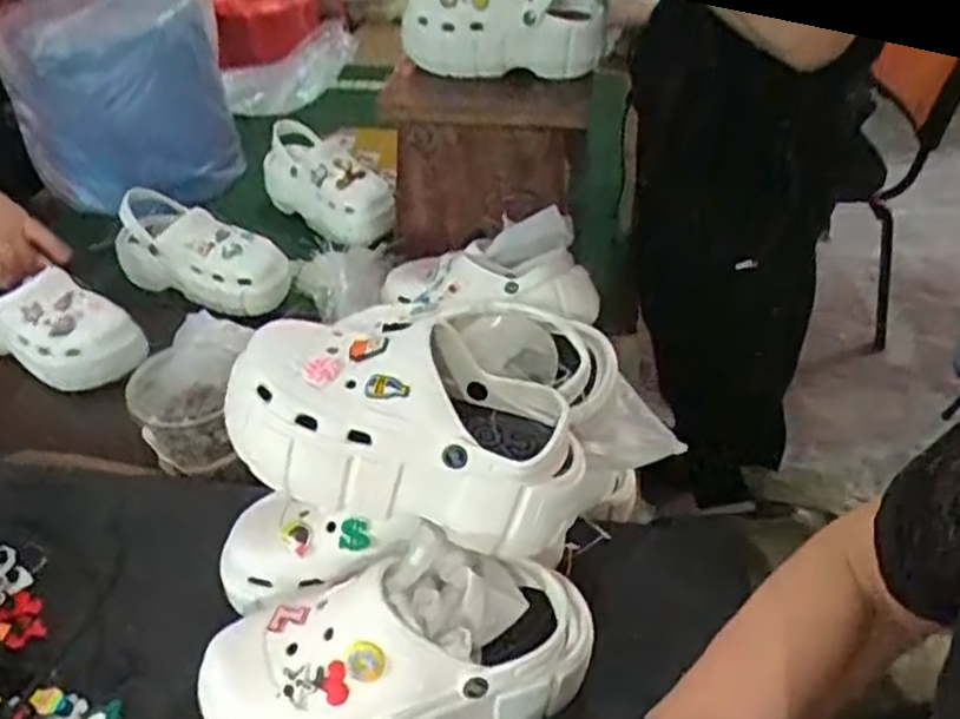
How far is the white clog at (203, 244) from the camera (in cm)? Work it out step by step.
Opposite edges: (120, 229), (290, 286)
Real span: about 25.9 cm
Span in pixels = sqrt((290 - 120)^2 + (286 - 229)^2) = 179 px
Focal length: about 820 px
Distance = focal length * real span / span in pixels = 820 * 25.9 / 179 = 118.6 cm
